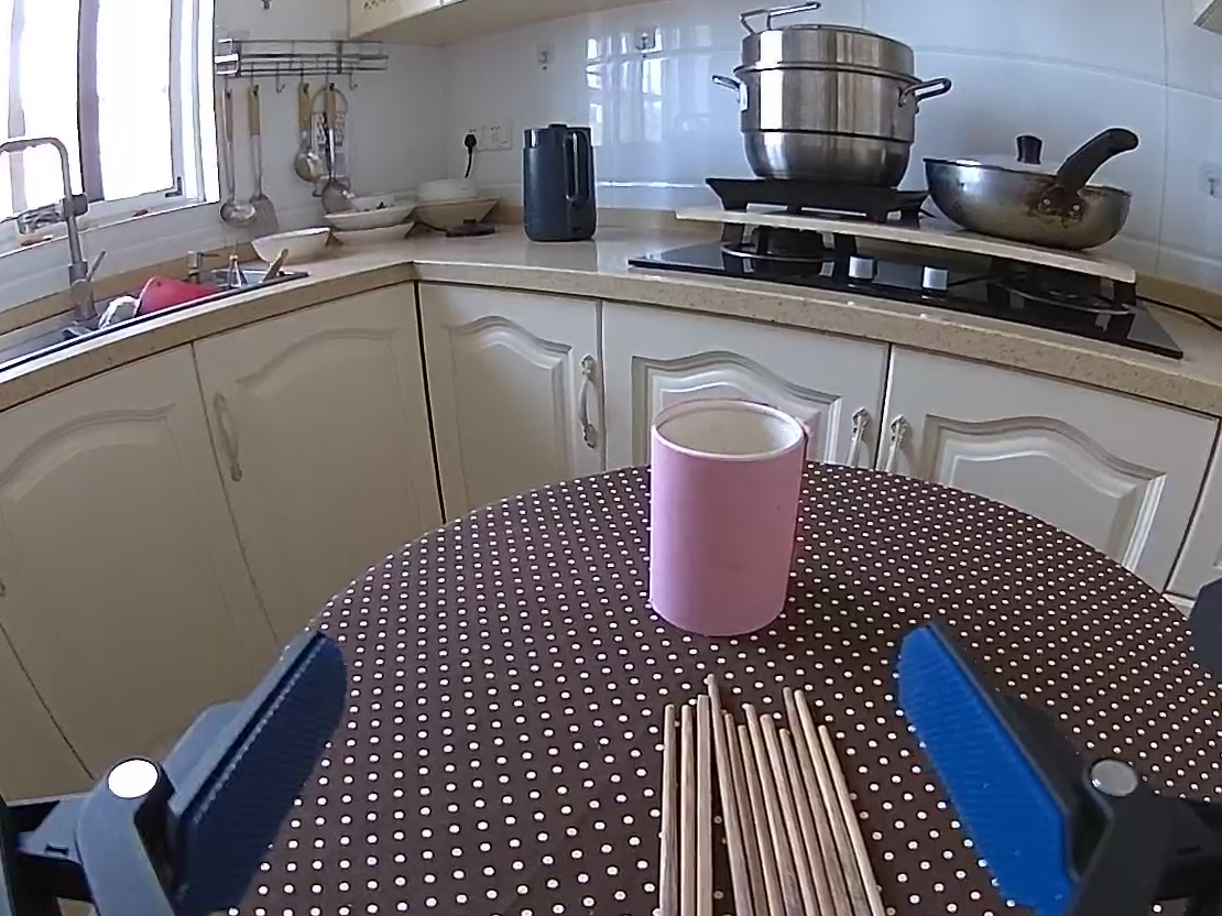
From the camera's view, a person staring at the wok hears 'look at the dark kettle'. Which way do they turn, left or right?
left
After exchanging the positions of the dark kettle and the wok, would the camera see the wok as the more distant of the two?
yes
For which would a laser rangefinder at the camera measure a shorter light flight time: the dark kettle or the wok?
the wok
